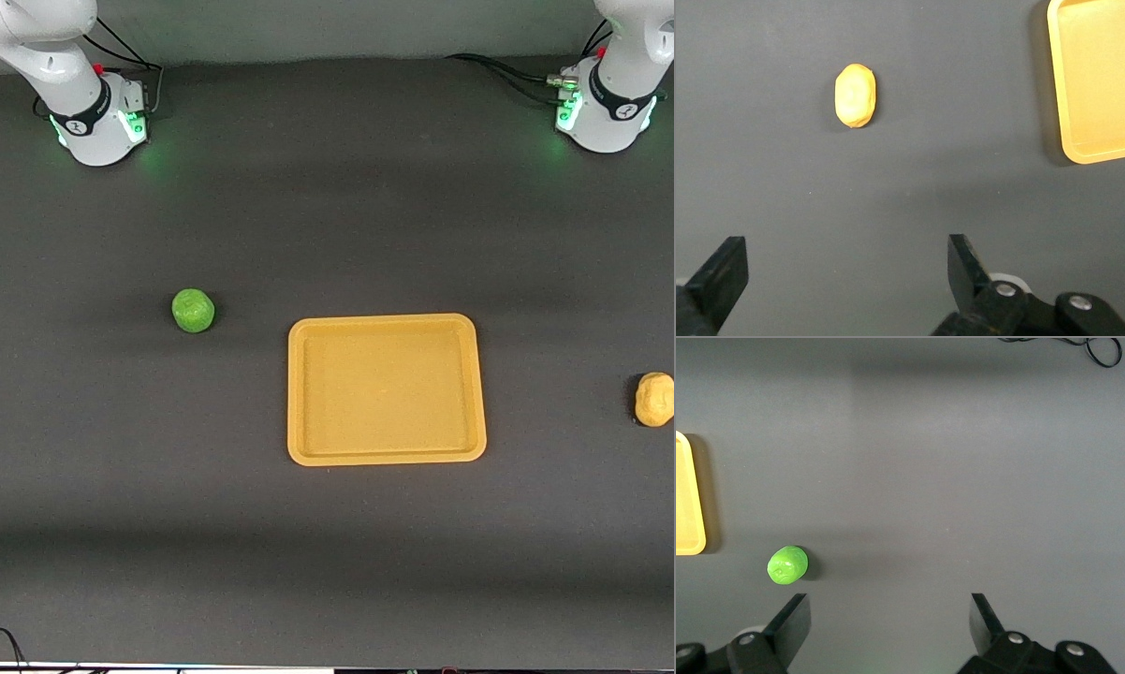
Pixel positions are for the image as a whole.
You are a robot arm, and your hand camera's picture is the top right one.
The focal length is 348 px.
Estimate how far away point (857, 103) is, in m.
0.497
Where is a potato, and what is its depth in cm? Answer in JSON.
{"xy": [856, 94], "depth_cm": 49.7}
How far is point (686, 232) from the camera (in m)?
0.586
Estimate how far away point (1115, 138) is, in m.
0.545
